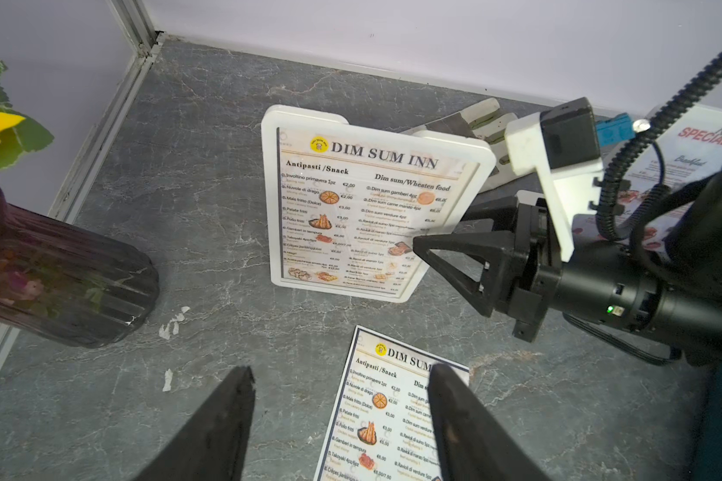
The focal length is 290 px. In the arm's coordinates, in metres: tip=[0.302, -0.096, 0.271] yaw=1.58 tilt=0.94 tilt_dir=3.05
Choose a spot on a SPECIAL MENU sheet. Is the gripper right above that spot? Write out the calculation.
SPECIAL MENU sheet: at (379, 443)
Going straight down, the gripper lands at: (304, 375)
Gap right in the picture ≈ 0.081 m
Gap up in the picture ≈ -0.061 m
Picture right, in the arm's axes = (cos(yaw), sin(yaw)) = (cos(1.58), sin(1.58)) = (-0.009, 1.000)
Picture up, in the arm's axes = (-sin(yaw), cos(yaw)) = (-1.000, -0.009)
Move = gap right × picture right + gap up × picture up = 0.081 × (-0.009, 1.000) + (-0.061) × (-1.000, -0.009) = (0.060, 0.082) m
Target = tip + move = (0.302, -0.096) + (0.060, 0.082) = (0.362, -0.014) m
Distance to move = √(0.060² + 0.082²) = 0.102 m
Lined up (within 0.02 m)? 0.102 ≥ 0.02, so no
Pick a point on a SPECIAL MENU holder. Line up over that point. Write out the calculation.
SPECIAL MENU holder: at (361, 189)
Going straight down, the gripper lands at: (304, 375)
Gap right in the picture ≈ 0.035 m
Gap up in the picture ≈ 0.128 m
Picture right, in the arm's axes = (cos(yaw), sin(yaw)) = (cos(1.58), sin(1.58)) = (-0.009, 1.000)
Picture up, in the arm's axes = (-sin(yaw), cos(yaw)) = (-1.000, -0.009)
Move = gap right × picture right + gap up × picture up = 0.035 × (-0.009, 1.000) + 0.128 × (-1.000, -0.009) = (-0.128, 0.034) m
Target = tip + move = (0.302, -0.096) + (-0.128, 0.034) = (0.174, -0.062) m
Distance to move = √((-0.128)² + 0.034²) = 0.132 m
Lined up before the move (within 0.02 m)? 0.132 ≥ 0.02, so no
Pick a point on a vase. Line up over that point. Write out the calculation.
Vase: at (58, 281)
Going straight down, the gripper lands at: (304, 375)
Gap right in the picture ≈ -0.211 m
Gap up in the picture ≈ 0.067 m
Picture right, in the arm's axes = (cos(yaw), sin(yaw)) = (cos(1.58), sin(1.58)) = (-0.009, 1.000)
Picture up, in the arm's axes = (-sin(yaw), cos(yaw)) = (-1.000, -0.009)
Move = gap right × picture right + gap up × picture up = -0.211 × (-0.009, 1.000) + 0.067 × (-1.000, -0.009) = (-0.065, -0.212) m
Target = tip + move = (0.302, -0.096) + (-0.065, -0.212) = (0.237, -0.308) m
Distance to move = √((-0.065)² + (-0.212)²) = 0.222 m
Lined up before the move (within 0.02 m)? 0.222 ≥ 0.02, so no
